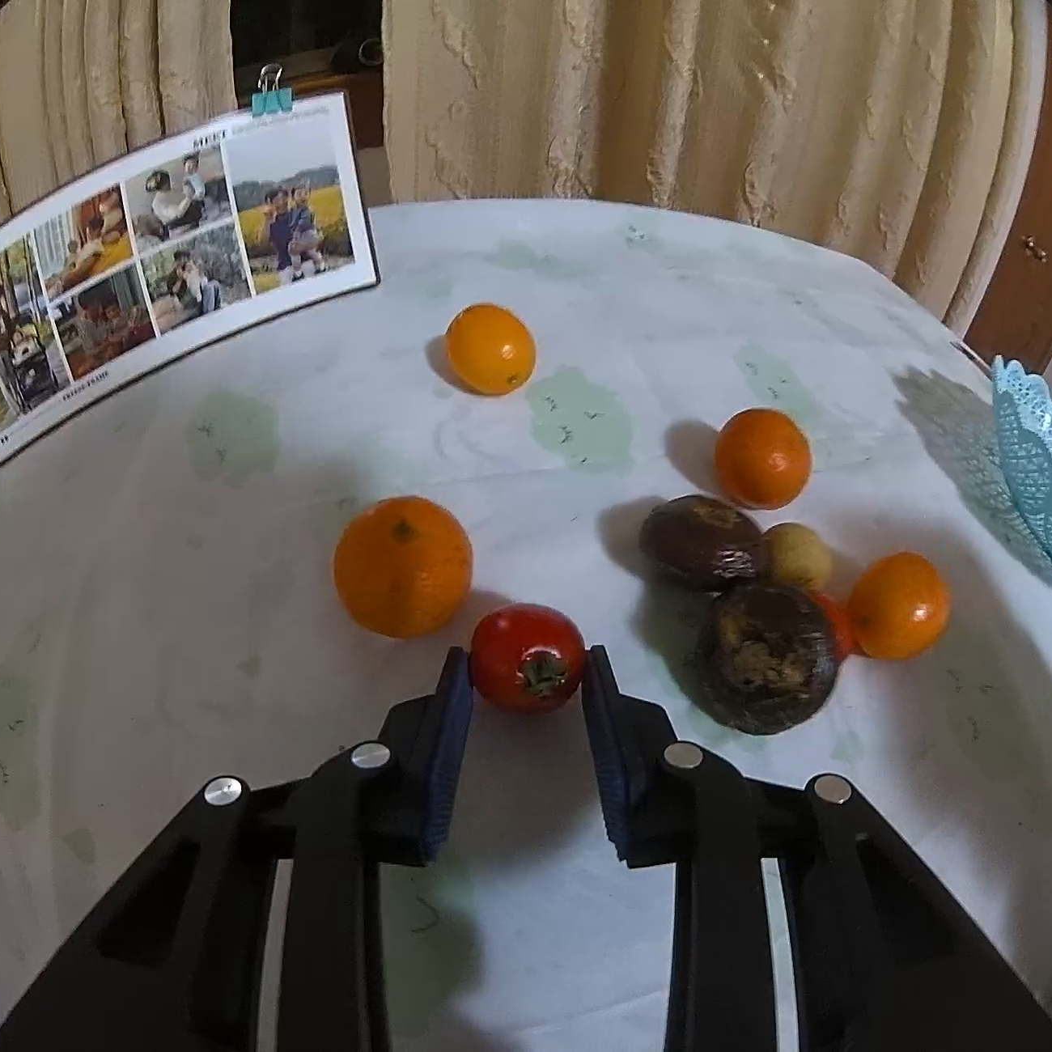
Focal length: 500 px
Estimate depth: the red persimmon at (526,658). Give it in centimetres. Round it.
The red persimmon at (526,658) sits about 11 centimetres away.
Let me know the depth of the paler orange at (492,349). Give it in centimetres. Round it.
I'd estimate 20 centimetres.
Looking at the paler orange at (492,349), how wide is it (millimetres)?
39 millimetres or so.
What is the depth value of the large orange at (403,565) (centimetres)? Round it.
Maybe 12 centimetres.
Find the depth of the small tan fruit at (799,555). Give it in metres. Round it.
Around 0.14 metres.
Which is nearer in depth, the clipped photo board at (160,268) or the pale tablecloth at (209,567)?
The closer one is the pale tablecloth.
